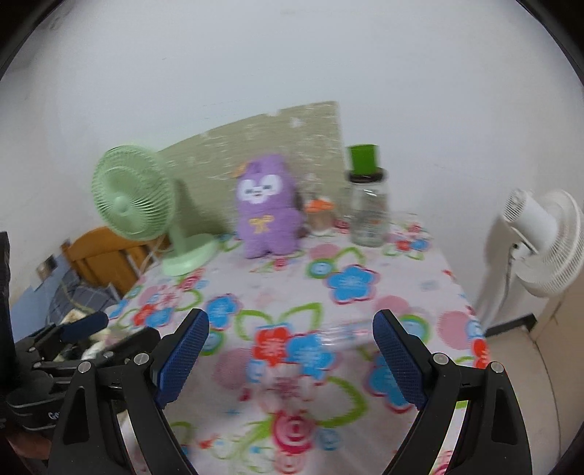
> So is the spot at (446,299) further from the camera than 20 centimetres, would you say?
yes
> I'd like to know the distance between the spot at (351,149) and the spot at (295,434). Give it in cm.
40.7 centimetres
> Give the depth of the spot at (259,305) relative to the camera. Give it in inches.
13.7 inches
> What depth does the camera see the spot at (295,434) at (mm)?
170 millimetres
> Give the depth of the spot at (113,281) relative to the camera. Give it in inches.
32.7 inches
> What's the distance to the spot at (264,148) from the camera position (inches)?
19.0 inches
